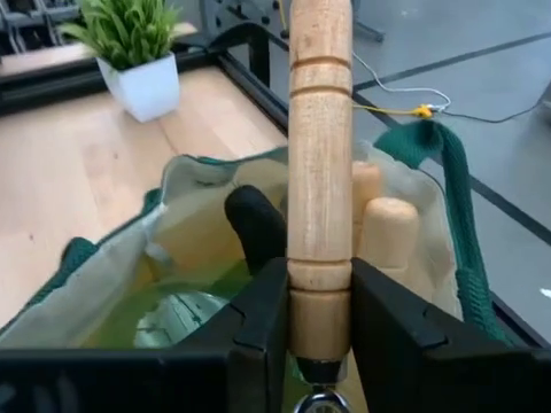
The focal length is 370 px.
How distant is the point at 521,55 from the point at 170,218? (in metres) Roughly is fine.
About 3.16 metres.

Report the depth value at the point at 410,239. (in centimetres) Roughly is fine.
About 12 centimetres.

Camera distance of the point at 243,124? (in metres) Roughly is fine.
About 0.43 metres.

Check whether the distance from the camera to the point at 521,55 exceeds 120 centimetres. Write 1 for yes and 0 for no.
1

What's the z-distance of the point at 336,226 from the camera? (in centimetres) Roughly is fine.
About 9 centimetres.

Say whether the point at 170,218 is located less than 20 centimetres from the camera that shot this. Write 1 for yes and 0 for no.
1

